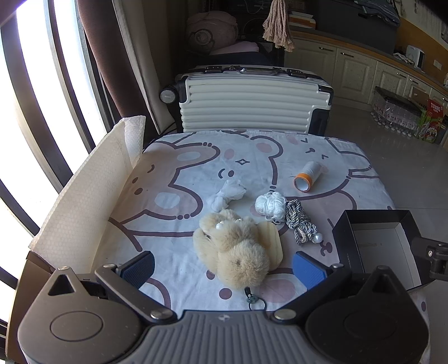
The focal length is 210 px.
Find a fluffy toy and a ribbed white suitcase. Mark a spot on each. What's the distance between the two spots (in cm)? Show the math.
Fluffy toy: pixel (227, 247), depth ≈ 30.7 cm
Ribbed white suitcase: pixel (262, 97), depth ≈ 55.7 cm
Gap in the image plane ≈ 39.7 cm
Depth gap = 55.7 - 30.7 = 25.0 cm
Distance = √(gap in the image plane² + depth gap²) = √(39.7² + 25.0²) = 46.9 cm
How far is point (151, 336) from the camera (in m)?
0.049
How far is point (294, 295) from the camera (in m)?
0.313
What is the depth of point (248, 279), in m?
0.287
